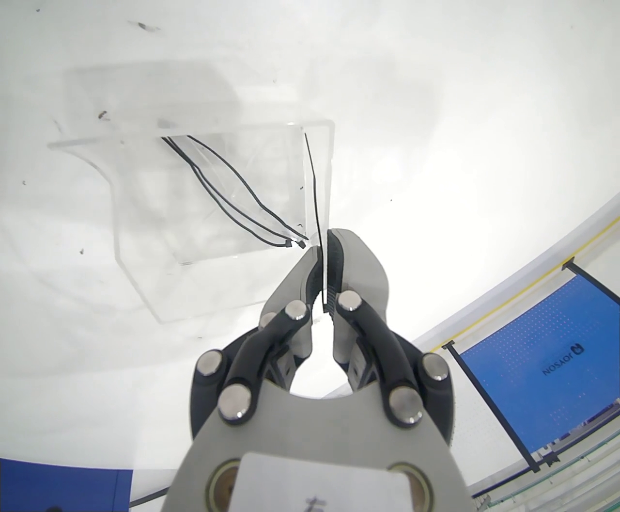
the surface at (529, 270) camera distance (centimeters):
202.9
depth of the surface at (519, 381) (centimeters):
203.6
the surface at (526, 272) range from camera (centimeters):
202.6
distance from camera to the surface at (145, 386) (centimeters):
21.6
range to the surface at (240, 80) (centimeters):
9.7
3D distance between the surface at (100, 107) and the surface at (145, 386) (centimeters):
24.9
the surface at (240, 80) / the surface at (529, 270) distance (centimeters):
280.9
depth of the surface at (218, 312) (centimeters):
18.2
